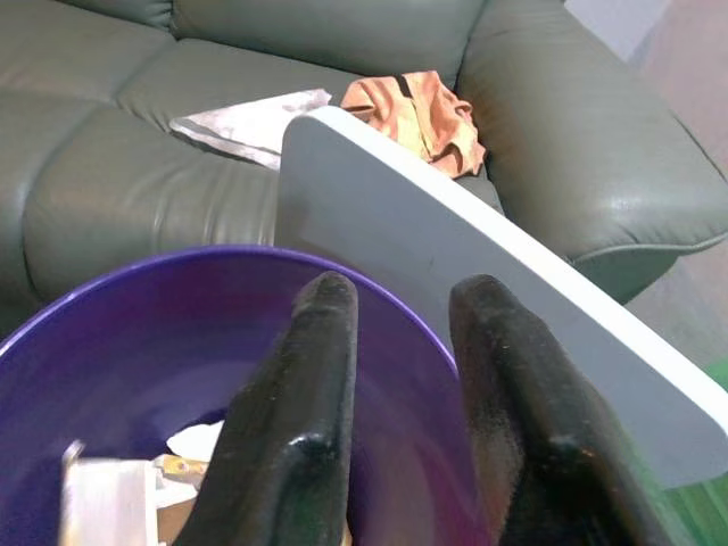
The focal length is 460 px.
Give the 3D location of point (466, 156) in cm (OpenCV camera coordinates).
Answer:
(14.4, -15.6, 63.4)

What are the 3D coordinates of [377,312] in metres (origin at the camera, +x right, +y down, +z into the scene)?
(0.010, 0.030, 0.320)

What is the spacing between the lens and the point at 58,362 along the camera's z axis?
27.7 centimetres

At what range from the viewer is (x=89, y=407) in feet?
1.04

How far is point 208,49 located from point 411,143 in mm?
424

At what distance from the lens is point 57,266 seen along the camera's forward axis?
50.4cm

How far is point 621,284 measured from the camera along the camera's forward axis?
0.58 meters

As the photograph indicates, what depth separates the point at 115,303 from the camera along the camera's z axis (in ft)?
0.96

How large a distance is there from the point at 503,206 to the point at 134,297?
0.48 meters

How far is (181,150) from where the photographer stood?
580 millimetres

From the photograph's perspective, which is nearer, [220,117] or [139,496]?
[139,496]

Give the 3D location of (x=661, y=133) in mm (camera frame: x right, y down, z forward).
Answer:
(387, -176, 590)

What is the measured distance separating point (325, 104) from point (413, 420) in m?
0.56

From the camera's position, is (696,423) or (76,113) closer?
(696,423)

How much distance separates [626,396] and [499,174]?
0.42 metres

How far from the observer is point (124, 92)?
64.0 cm

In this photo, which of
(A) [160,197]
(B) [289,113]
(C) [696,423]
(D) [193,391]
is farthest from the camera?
(B) [289,113]

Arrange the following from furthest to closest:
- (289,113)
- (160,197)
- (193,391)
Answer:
(289,113) → (160,197) → (193,391)

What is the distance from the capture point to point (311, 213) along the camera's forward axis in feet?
1.29

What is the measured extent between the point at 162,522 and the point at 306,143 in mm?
327

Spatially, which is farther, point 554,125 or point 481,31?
point 481,31

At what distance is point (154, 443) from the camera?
0.39m

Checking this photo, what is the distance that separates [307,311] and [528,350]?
3.6cm
